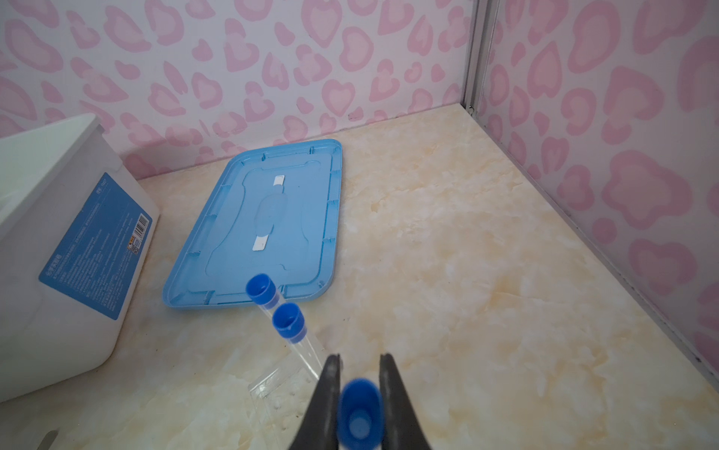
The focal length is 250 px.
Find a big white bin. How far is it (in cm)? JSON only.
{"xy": [58, 338], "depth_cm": 26.3}
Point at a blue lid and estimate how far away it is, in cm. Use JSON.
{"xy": [266, 225], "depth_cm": 40.9}
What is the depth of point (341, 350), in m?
0.28
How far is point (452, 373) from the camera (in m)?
0.25
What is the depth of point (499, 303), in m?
0.28
